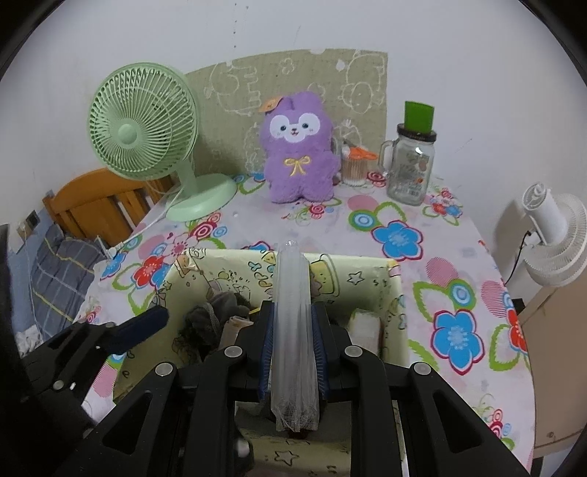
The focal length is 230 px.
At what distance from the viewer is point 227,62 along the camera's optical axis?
0.333 meters

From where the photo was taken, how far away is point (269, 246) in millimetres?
337

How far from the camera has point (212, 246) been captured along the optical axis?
13.83 inches

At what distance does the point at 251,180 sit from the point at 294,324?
17.64 inches

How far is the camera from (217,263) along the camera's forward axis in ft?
0.652

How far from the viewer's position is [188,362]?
18.6 cm

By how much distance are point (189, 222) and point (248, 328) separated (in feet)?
1.228

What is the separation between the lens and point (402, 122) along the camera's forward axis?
383mm

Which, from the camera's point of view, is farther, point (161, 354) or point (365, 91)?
point (365, 91)

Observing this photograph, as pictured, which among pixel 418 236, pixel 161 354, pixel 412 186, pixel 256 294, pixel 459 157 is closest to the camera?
pixel 161 354

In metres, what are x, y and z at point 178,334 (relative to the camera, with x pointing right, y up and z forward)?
(-0.104, -0.077, 0.179)

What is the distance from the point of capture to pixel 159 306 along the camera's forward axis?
5.68 inches

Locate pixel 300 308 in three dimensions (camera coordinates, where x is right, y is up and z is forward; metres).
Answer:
(0.005, -0.029, 0.115)

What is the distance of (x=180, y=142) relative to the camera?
292mm

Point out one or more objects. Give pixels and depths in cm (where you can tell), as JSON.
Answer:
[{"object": "clear sleeve", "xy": [294, 330]}, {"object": "box", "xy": [394, 294], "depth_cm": 14.7}]

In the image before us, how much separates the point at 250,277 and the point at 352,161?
0.317 meters

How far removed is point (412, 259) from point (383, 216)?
101 millimetres

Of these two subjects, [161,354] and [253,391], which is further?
[161,354]
